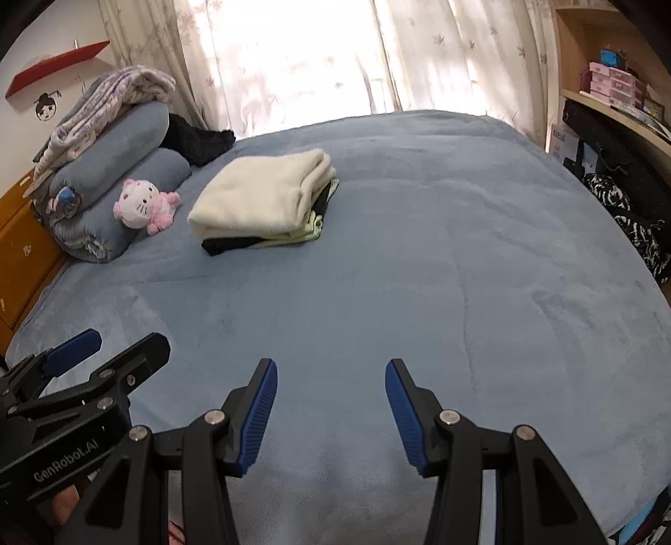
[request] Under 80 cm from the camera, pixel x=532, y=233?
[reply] Yep
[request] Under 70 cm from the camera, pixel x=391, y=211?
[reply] Yep
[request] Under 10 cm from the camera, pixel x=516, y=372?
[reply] Nope
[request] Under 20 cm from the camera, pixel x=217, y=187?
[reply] Nope
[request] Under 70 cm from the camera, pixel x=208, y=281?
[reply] Yep
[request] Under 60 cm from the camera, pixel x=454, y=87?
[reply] Nope
